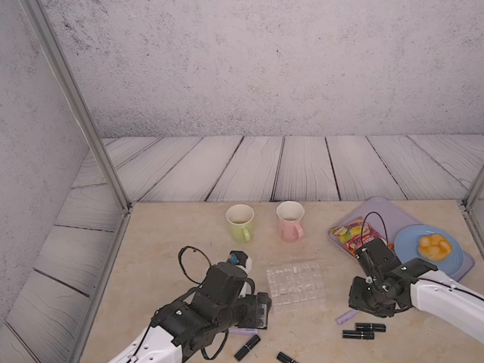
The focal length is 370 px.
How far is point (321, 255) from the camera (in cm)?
109.6
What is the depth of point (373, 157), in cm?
113.1
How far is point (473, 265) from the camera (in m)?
1.055
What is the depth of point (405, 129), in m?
1.060
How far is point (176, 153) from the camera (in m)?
1.123
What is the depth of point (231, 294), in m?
0.614
